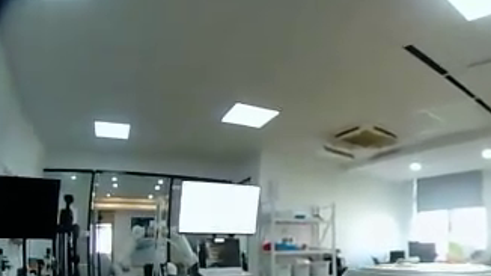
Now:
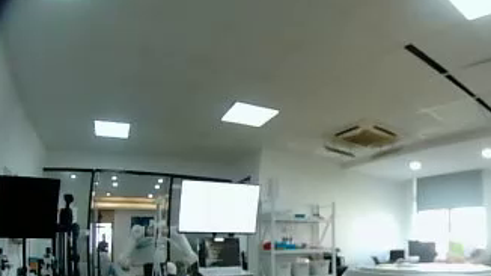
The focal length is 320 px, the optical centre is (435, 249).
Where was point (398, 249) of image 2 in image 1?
[398, 250]
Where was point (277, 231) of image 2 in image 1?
[277, 232]
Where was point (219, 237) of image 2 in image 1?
[219, 238]
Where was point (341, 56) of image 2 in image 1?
[340, 57]
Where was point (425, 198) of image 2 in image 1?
[425, 199]
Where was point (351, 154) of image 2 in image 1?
[351, 155]
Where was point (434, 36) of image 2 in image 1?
[434, 37]
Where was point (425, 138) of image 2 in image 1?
[425, 138]
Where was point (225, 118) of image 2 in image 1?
[225, 119]
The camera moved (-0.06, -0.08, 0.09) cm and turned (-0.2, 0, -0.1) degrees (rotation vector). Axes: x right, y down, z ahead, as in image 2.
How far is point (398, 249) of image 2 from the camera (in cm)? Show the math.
In image 1: (398, 250)
Lens distortion: small
Corrected for the turn = (398, 250) rotated by (0.2, 0, 0.1) degrees = (398, 249)
Disparity in x = 398 - 398 = 0 px, too small to triangulate
Depth by eye ≈ 641.7 cm
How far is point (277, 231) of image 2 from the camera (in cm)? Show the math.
In image 1: (277, 232)
Lens distortion: too large to triangulate
Depth by eye ≈ 458.8 cm
